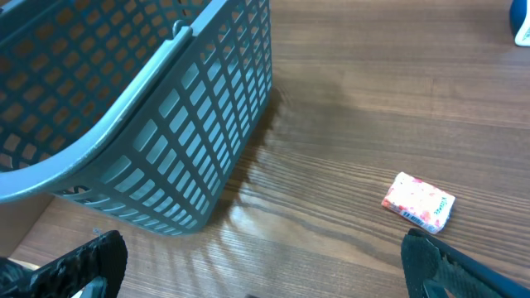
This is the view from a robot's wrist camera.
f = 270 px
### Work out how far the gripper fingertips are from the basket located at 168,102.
around 17.7 cm

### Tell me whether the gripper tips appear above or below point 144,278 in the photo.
above

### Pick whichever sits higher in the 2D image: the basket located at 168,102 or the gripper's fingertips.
the basket located at 168,102

